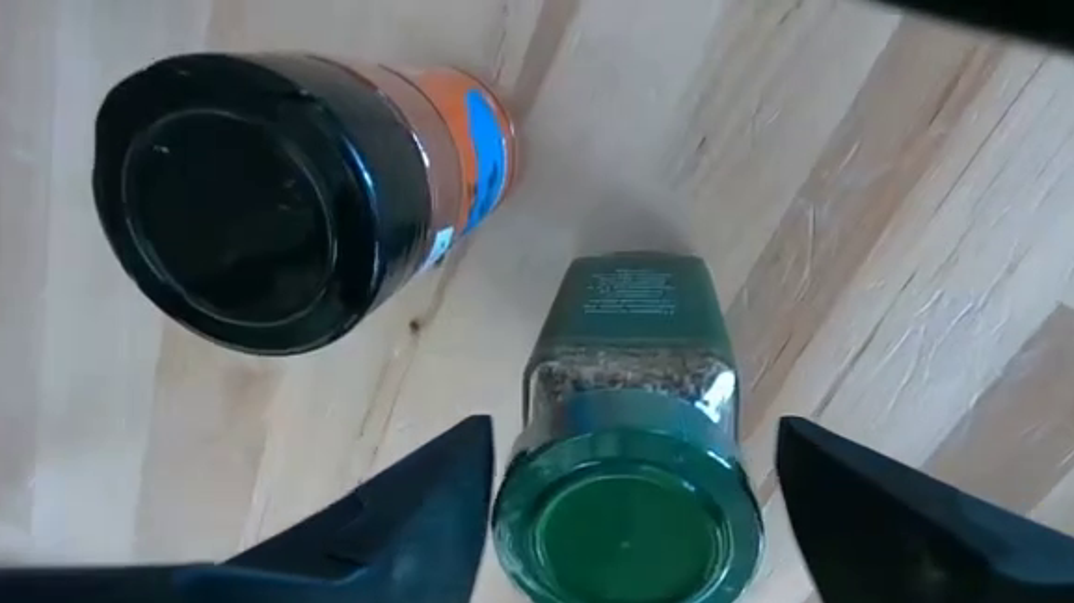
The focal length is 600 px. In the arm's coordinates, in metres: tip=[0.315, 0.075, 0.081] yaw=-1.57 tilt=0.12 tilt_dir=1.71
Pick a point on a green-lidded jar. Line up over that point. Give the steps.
Green-lidded jar: at (628, 518)
Where the gripper would land: (639, 439)
Gap right in the picture: about -0.001 m
Gap up in the picture: about -0.003 m
Picture right, in the arm's axes = (cos(yaw), sin(yaw)) = (cos(-1.57), sin(-1.57)) = (0.001, -1.000)
Picture up, in the arm's axes = (-sin(yaw), cos(yaw)) = (1.000, 0.001)
Move = gap right * picture right + gap up * picture up = -0.001 * (0.001, -1.000) + (-0.003) * (1.000, 0.001) = (-0.003, 0.001) m
Goal = tip + move = (0.315, 0.075) + (-0.003, 0.001) = (0.312, 0.076) m
Length of the move = sqrt((-0.003)^2 + 0.001^2) = 0.003 m
Lined up already (within 0.02 m)? 0.003 < 0.02, so yes
